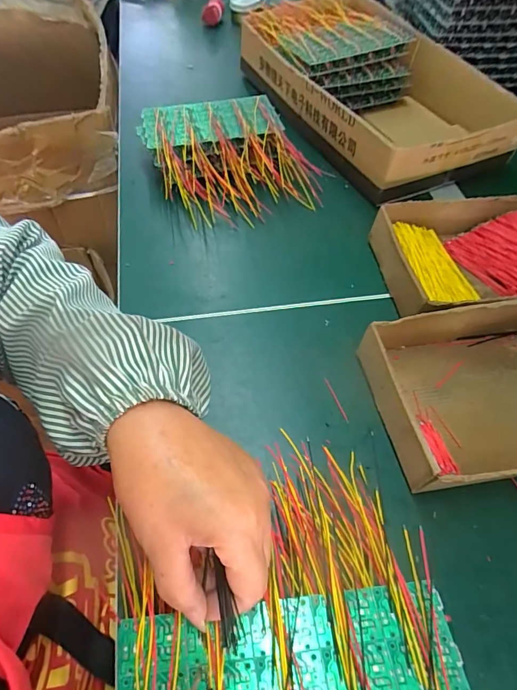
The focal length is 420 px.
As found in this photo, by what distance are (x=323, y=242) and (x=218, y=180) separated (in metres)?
0.152

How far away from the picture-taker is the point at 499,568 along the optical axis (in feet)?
0.994

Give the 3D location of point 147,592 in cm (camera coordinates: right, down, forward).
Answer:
(-6.2, 13.8, 21.4)

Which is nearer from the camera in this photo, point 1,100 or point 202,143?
point 202,143

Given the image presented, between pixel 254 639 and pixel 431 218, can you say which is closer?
pixel 254 639

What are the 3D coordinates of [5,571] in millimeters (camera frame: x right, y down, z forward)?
(-120, 107, 177)

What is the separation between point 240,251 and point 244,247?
0.010m

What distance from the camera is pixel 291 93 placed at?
0.625 meters

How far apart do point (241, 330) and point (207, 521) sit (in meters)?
0.263

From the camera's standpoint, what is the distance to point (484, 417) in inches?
14.75

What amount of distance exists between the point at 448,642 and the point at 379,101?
691mm

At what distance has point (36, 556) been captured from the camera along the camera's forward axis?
0.647 feet

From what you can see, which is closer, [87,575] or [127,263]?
[87,575]

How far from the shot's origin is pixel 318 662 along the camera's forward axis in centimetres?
20.3

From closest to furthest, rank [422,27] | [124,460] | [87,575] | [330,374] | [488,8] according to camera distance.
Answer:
[124,460] < [87,575] < [330,374] < [488,8] < [422,27]

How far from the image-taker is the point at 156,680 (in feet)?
0.631

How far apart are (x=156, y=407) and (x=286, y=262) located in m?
0.317

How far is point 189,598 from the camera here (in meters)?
0.192

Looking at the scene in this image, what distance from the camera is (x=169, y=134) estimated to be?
0.558 metres

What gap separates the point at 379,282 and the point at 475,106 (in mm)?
351

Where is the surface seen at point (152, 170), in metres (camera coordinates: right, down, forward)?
(-0.148, -0.236, 0.586)

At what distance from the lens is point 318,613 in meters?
0.217

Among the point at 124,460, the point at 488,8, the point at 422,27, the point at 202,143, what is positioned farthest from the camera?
the point at 422,27
